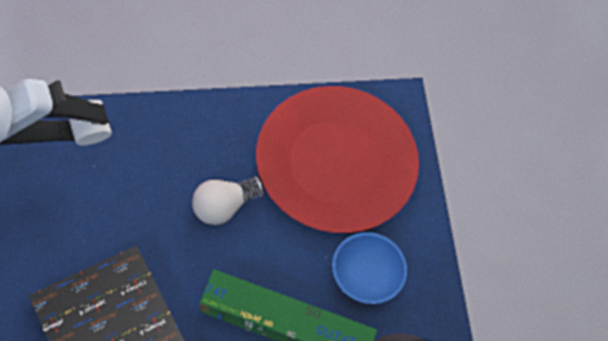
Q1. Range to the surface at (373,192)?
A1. 1.15 m.

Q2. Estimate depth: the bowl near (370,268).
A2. Roughly 1.11 m.

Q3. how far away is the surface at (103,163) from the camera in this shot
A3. Maybe 1.13 m.

